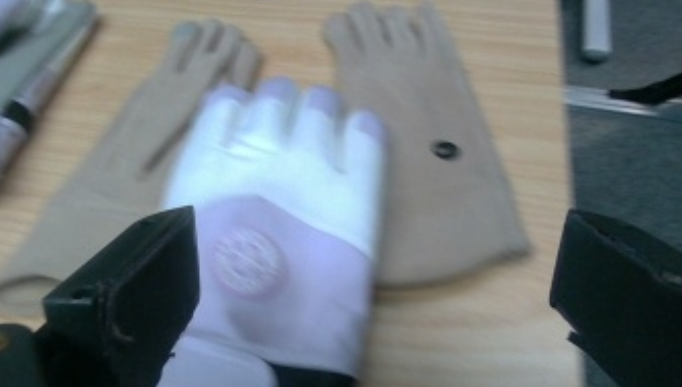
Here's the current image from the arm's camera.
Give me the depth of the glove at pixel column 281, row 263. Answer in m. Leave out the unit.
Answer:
0.178
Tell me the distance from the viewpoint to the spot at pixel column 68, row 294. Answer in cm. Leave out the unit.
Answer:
6.2
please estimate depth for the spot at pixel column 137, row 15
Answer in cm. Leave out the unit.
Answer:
38.5
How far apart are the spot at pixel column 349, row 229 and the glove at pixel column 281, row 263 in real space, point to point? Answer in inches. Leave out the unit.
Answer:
1.3
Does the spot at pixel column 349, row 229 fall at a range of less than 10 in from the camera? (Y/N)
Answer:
Y.
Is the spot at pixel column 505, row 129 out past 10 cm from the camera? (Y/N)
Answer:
Y.
